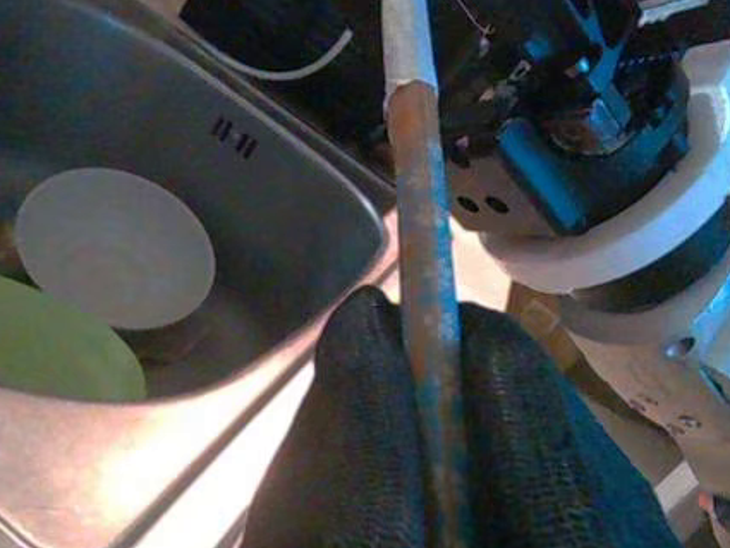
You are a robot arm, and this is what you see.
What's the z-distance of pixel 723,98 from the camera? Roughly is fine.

Approximately 16 cm.

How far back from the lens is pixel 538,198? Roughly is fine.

Close to 14 cm.

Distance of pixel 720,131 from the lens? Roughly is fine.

About 15 cm from the camera.

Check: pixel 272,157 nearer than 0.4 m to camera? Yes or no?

No

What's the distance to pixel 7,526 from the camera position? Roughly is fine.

I'd say 16 cm.

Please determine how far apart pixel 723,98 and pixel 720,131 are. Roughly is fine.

Around 1 cm, point to point.

